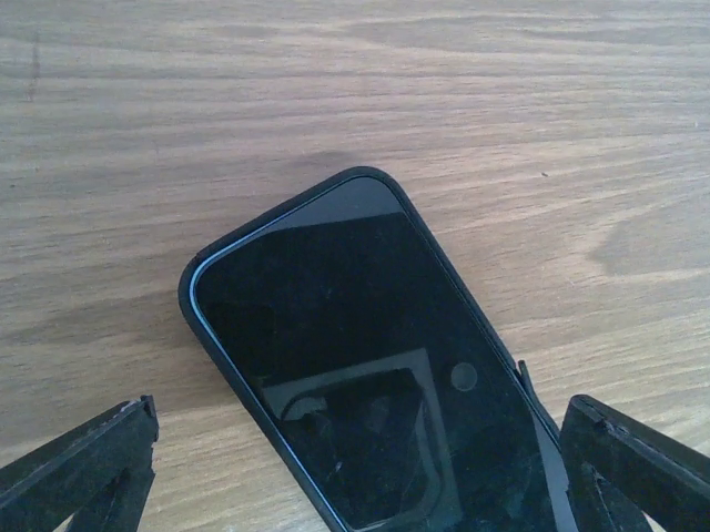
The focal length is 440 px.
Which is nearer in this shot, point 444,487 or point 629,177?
point 444,487

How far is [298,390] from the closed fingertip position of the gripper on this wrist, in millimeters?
31

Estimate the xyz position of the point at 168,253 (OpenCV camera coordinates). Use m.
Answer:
(-0.055, -0.005, 0.128)

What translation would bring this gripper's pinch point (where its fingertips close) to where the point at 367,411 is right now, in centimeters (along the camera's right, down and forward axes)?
(0.3, 0.7, 3.1)

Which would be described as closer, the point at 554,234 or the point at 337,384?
the point at 337,384

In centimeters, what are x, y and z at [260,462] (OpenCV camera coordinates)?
(-2.7, 5.7, 12.7)

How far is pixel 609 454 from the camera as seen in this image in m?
0.076

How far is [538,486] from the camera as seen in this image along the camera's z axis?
0.138 metres

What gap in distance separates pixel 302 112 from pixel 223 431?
0.341ft

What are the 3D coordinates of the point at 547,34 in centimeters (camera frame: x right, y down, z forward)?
(8.1, -9.8, 17.9)

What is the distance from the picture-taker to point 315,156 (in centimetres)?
14.5

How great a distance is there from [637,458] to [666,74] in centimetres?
19.8

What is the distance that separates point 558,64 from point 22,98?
191 mm

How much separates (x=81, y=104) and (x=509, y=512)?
0.589ft

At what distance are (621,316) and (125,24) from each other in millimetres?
203

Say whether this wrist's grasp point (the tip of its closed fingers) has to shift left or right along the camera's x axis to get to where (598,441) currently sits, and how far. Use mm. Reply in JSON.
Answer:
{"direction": "right", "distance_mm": 44}

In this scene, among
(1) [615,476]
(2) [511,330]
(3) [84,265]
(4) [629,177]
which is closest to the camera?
(1) [615,476]

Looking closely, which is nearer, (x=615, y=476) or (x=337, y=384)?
(x=615, y=476)

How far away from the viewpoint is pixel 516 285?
0.520ft

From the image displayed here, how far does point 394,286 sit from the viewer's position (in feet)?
0.439

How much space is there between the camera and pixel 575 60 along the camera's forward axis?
18.1 centimetres

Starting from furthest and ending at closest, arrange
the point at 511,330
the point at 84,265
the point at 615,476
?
the point at 511,330 > the point at 84,265 > the point at 615,476

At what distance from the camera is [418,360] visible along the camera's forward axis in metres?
0.133

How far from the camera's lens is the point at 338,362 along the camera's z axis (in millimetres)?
126

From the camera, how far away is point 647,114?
0.188m

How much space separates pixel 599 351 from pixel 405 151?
10.6cm

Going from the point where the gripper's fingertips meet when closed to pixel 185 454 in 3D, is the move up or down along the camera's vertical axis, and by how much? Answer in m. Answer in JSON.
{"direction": "down", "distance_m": 0.018}
